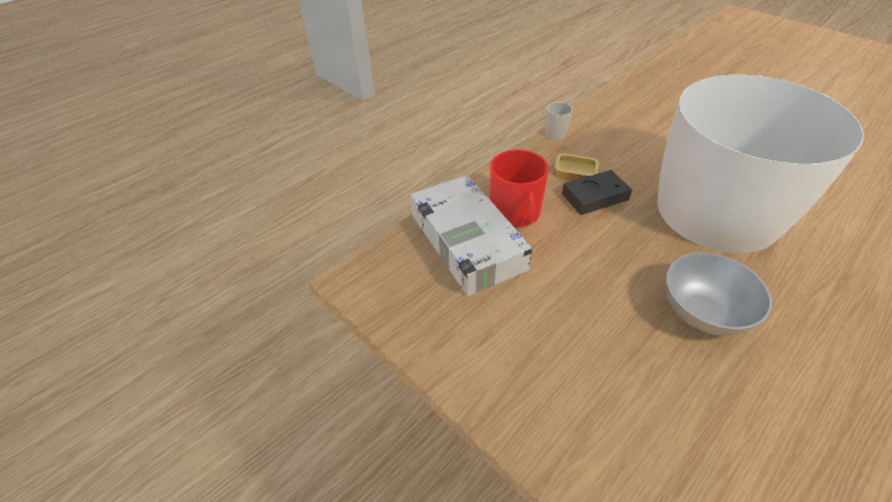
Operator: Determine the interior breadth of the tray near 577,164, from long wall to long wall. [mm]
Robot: 46
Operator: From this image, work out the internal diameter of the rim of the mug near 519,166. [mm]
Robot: 87
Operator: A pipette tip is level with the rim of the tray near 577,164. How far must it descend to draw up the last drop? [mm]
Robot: 10
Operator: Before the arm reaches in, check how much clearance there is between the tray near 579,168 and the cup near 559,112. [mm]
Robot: 68
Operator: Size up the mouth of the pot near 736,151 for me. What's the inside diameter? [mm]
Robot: 239
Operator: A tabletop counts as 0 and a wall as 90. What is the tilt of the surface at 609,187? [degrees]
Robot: 2
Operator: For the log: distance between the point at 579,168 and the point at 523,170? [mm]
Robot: 147
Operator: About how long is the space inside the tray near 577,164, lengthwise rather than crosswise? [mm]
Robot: 67
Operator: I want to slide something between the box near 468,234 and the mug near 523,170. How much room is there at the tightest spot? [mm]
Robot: 10
